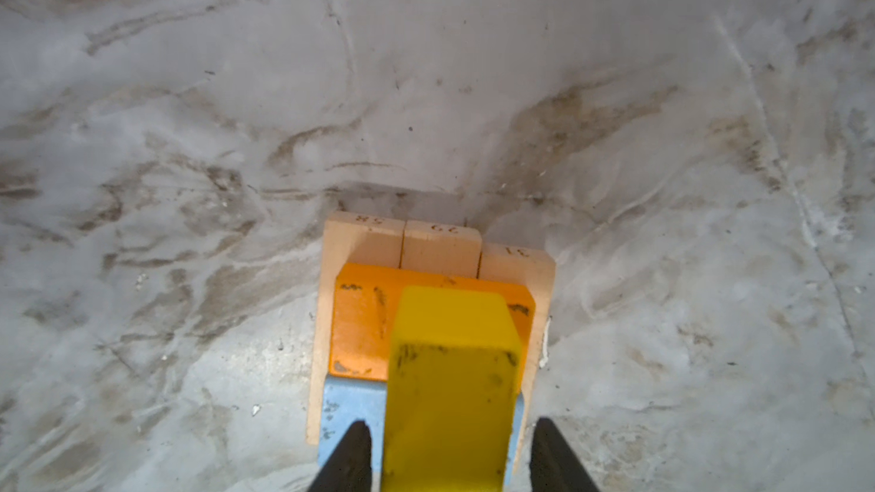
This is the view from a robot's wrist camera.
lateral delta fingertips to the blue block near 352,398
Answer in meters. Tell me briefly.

Probably 0.028 metres left.

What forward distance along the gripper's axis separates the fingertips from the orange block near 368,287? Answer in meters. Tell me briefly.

That'd be 0.030 metres.

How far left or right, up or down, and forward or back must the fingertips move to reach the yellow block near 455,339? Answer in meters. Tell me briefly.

Head 0.002 metres right, 0.027 metres up and 0.004 metres forward.

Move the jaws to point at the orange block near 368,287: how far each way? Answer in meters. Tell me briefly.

It needs 0.022 metres left and 0.021 metres up.

